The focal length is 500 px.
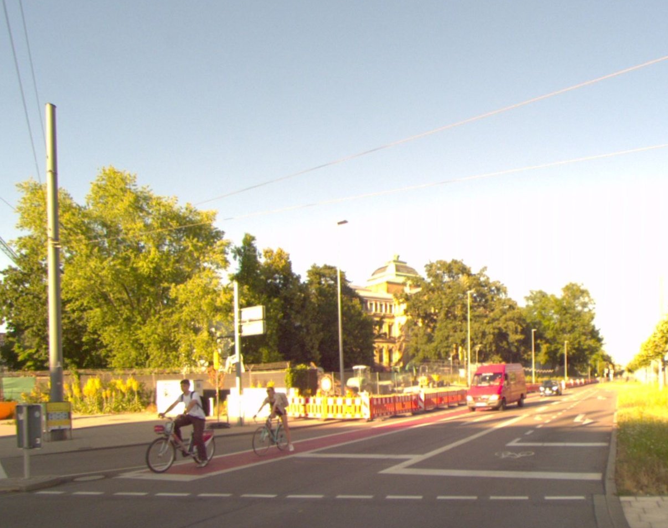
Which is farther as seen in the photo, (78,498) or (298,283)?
(298,283)

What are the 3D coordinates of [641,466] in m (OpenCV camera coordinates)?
(4.61, 2.94, 6.49)

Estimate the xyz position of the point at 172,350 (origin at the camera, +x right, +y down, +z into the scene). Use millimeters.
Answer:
(-15060, 8530, 51416)

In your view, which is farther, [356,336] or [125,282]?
[356,336]

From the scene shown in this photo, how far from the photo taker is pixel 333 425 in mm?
21535

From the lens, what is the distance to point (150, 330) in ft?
159

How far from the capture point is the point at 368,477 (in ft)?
27.5

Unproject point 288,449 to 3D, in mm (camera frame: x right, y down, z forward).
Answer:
(-1107, 4449, 12016)

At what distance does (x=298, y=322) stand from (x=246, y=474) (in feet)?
180

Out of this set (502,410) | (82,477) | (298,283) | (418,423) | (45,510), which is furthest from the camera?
(298,283)

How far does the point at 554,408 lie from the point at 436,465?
16987 millimetres

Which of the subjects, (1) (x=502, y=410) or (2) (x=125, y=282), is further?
(2) (x=125, y=282)

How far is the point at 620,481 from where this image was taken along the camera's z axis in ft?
19.8

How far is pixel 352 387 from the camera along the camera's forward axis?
40.8m

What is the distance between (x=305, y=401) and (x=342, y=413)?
370cm

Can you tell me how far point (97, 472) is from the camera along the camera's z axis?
11.1 meters

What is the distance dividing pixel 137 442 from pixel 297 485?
10488 mm

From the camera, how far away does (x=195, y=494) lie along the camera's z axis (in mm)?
7962

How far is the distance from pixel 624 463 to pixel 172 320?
53761 mm

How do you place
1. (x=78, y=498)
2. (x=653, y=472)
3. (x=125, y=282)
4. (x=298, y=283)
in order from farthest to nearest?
(x=298, y=283) > (x=125, y=282) > (x=78, y=498) > (x=653, y=472)

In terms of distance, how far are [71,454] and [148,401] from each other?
60.3 feet

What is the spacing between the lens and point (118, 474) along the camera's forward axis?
10606 mm

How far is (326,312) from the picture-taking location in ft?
224
